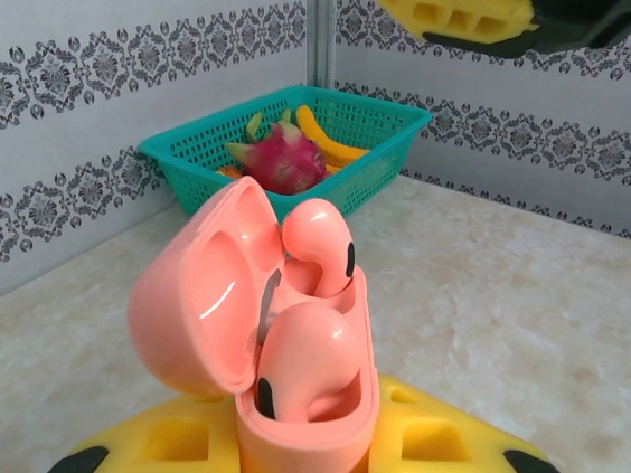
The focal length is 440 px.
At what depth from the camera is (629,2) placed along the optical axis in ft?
0.468

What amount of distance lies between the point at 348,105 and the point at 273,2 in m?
0.193

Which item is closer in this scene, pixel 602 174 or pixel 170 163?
pixel 170 163

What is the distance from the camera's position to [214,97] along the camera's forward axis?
63.4 cm

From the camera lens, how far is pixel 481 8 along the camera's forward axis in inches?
5.98

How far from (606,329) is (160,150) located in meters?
0.543

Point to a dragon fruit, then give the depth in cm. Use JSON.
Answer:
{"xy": [284, 158], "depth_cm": 55.4}

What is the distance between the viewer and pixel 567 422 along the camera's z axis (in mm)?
351

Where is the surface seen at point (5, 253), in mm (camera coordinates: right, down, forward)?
(-332, 18, 456)

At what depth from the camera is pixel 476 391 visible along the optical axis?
0.374m

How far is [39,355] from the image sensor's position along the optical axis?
39.8cm

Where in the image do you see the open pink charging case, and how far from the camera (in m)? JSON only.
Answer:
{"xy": [307, 445], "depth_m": 0.056}

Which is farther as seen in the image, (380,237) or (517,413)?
(380,237)

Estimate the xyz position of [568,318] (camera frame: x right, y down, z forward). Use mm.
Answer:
(256, 83, 449)

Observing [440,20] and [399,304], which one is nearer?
[440,20]

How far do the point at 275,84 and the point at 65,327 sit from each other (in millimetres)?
499

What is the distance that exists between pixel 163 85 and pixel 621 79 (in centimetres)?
58.3

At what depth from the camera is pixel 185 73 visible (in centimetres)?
57.9

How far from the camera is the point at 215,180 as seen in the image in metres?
0.469
